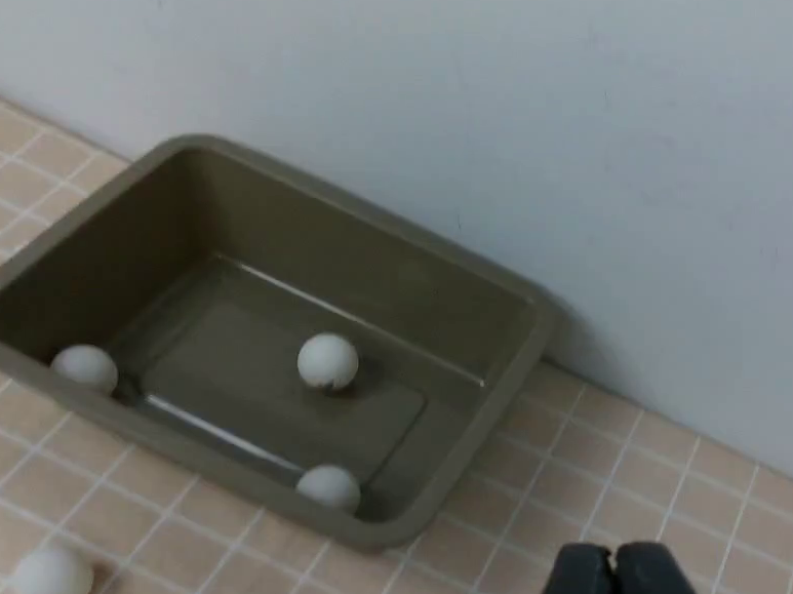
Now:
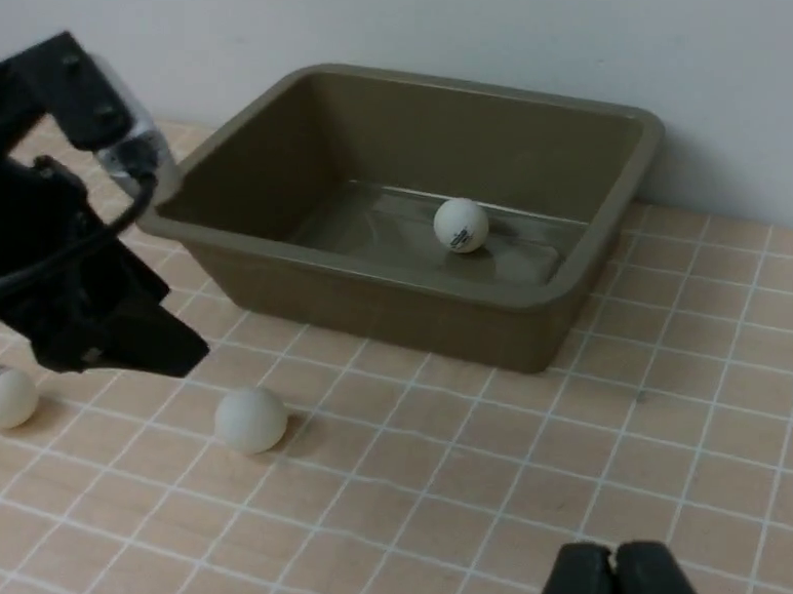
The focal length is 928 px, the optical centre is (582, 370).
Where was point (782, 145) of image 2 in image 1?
[666, 348]
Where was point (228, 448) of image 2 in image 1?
out of view
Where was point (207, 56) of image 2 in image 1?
[77, 67]
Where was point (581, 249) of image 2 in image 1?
[439, 473]
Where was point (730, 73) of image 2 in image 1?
[631, 278]
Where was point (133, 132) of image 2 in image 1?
moved
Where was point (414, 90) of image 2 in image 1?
[303, 196]
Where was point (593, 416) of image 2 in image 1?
out of view
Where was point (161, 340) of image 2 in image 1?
moved
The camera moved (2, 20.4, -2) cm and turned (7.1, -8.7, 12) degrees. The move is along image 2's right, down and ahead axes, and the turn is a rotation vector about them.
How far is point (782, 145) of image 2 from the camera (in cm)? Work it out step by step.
Match in image 1: (666, 348)
Lens distortion: small
With the camera's turn undone = (666, 348) rotated by (-7.1, 8.7, -12) degrees = (816, 431)
Disparity in y = 431 - 145 = 286 px
Pixels from centre = 431 - 370 = 61 px
Depth = (focal length * move down - pixels from centre * move ahead) / disparity = (928 * 20.4 - 61 * (-2)) / 286 = (18931.2 - (-122)) / 286 = 19053.2 / 286 = 66.6 cm
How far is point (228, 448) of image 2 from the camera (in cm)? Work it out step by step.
Match in image 1: out of view, so can't triangulate
Depth ~ 56.9 cm
